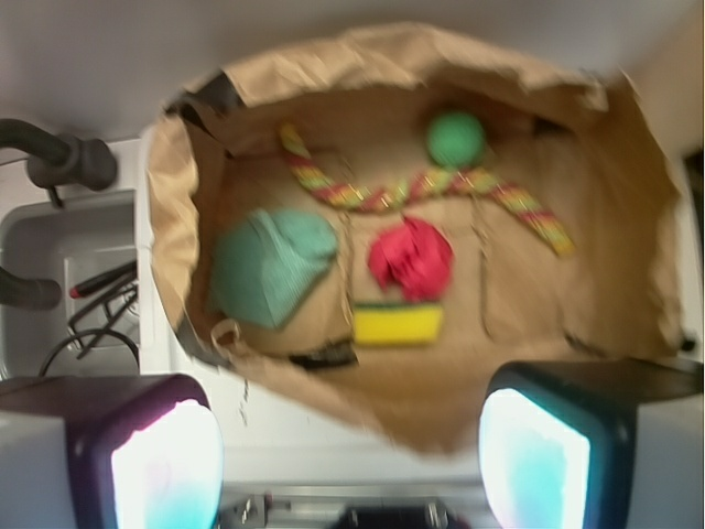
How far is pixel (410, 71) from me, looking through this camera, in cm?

18.6 cm.

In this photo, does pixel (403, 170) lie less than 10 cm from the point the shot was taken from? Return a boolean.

False

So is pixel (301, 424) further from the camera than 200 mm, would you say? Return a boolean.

True

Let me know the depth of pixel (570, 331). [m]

0.251 m.

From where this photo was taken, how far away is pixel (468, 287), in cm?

27.4 cm.

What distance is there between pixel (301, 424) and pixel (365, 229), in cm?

15.8 cm.

